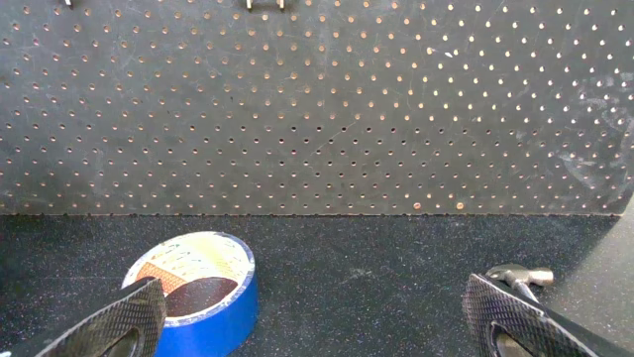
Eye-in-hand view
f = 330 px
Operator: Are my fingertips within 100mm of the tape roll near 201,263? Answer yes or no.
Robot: No.
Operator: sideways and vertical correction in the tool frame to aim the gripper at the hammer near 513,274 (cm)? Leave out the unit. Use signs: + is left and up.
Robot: (-17.3, -13.4)
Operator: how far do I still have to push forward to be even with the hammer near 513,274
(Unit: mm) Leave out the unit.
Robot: 143
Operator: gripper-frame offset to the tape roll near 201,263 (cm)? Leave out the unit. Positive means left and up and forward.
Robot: (10.2, -12.3, 14.0)
